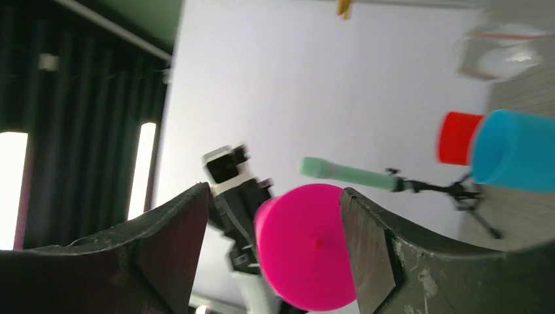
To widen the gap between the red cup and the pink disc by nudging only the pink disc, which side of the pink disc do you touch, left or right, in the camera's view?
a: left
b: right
b: right

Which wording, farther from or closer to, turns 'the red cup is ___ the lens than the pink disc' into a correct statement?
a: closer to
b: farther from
b: farther from

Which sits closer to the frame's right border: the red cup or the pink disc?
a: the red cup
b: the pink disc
a: the red cup

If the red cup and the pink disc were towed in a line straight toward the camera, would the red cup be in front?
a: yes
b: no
b: no

